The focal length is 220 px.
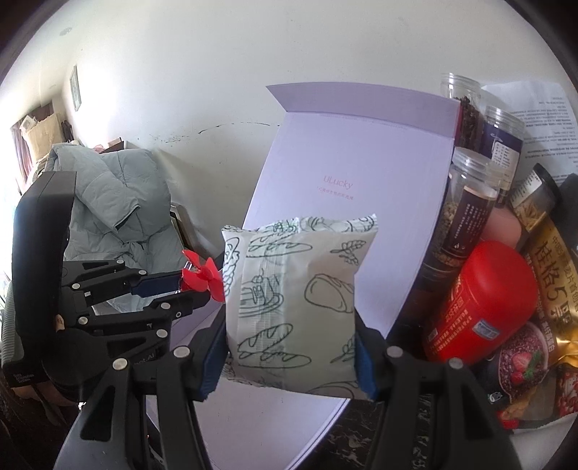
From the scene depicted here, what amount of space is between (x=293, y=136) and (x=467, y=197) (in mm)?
219

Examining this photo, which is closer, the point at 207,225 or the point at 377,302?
the point at 377,302

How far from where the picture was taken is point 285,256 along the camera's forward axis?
3.75 inches

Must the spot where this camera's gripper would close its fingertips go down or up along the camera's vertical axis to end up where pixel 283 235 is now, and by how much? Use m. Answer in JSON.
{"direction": "up", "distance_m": 0.043}

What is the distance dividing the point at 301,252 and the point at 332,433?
0.723ft

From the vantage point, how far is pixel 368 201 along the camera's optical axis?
0.21 meters

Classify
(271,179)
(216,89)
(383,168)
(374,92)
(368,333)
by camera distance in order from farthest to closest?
(216,89), (271,179), (383,168), (374,92), (368,333)

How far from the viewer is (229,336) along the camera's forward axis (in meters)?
0.09

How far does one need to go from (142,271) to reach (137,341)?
7.8 centimetres

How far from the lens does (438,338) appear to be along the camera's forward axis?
0.658 ft

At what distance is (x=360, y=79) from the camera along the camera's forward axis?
253 millimetres

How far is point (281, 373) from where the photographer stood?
0.08 metres

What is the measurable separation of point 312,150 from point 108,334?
26.9cm

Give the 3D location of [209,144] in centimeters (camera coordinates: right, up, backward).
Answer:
(-20.3, 27.6, -50.8)

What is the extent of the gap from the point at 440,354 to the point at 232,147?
55.9 cm

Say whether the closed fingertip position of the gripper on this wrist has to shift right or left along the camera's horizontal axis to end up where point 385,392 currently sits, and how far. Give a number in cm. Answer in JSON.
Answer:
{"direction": "right", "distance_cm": 3.3}

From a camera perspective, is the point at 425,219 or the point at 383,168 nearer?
the point at 425,219

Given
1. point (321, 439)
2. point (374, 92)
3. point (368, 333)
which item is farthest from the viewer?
point (374, 92)

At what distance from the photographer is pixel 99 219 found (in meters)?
0.50

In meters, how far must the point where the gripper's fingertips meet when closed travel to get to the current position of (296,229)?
0.05

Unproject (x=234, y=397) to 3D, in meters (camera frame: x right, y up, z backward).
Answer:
(-0.062, -0.173, -0.215)

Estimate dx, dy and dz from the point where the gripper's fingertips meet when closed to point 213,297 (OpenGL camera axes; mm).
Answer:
(-65, -4, -54)

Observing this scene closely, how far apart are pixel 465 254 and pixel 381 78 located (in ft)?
0.89

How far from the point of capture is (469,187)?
0.481 ft

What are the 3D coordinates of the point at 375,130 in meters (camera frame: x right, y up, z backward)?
(0.099, 0.133, -0.208)

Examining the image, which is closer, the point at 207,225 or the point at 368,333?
the point at 368,333

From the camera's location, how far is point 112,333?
0.10 metres
